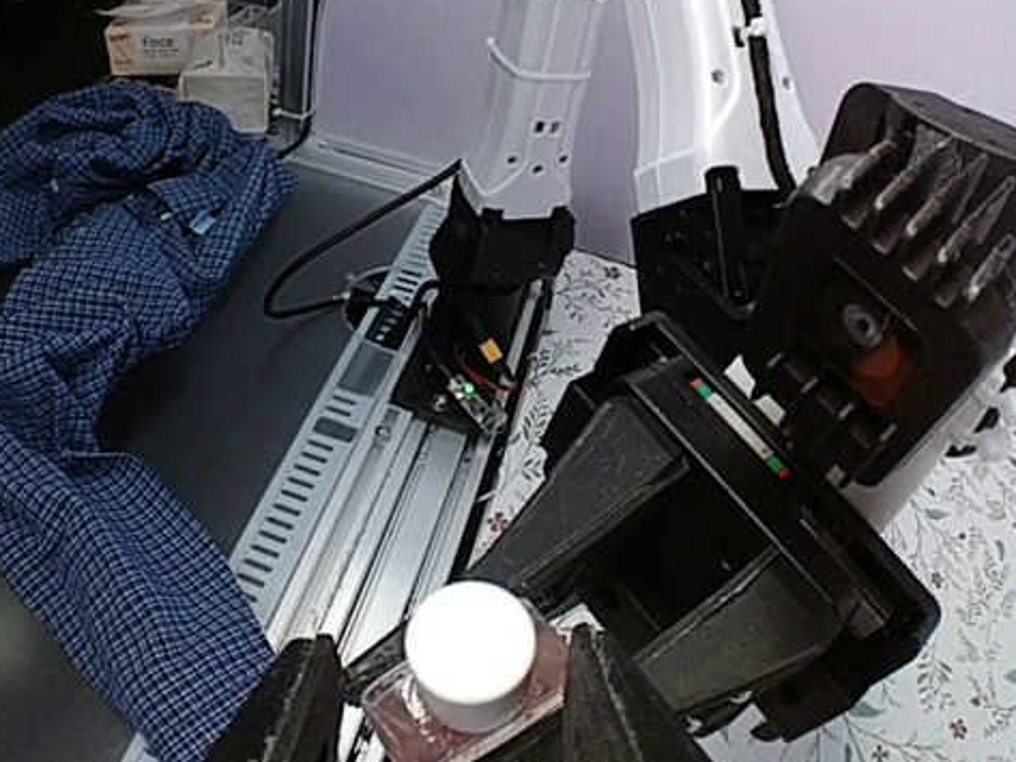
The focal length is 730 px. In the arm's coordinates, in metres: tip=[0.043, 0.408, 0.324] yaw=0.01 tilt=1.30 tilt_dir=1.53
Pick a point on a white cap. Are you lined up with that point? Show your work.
White cap: at (471, 647)
Going straight down, the gripper lands at: (448, 666)
Gap right in the image ≈ 0.000 m
Gap up in the image ≈ -0.004 m
Image right, in the arm's axes = (cos(yaw), sin(yaw)) = (cos(0.01), sin(0.01)) = (1.000, 0.010)
Image up, in the arm's axes = (-sin(yaw), cos(yaw)) = (-0.010, 1.000)
Move = gap right × image right + gap up × image up = 0.000 × (1.000, 0.010) + (-0.004) × (-0.010, 1.000) = (0.000, -0.004) m
New position = tip + move = (0.043, 0.408) + (0.000, -0.004) = (0.043, 0.404) m
Length of the move = √(0.000² + (-0.004)²) = 0.004 m
Lined up (within 0.02 m)? 0.004 < 0.02, so yes
